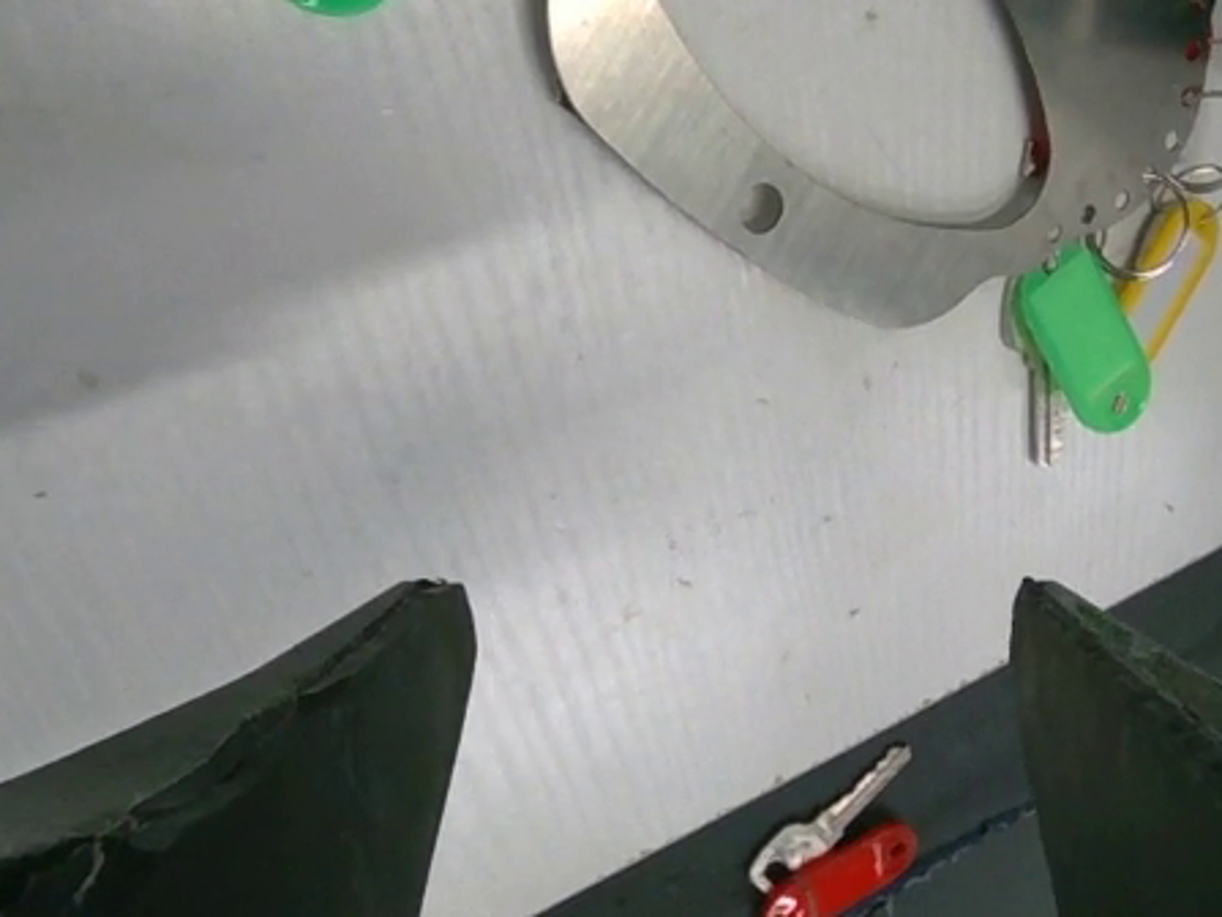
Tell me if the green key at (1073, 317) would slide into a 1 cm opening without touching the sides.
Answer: nope
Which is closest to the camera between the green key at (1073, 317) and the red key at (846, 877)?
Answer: the green key
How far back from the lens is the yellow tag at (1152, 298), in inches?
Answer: ~11 in
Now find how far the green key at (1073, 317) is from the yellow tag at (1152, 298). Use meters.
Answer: ~0.03 m
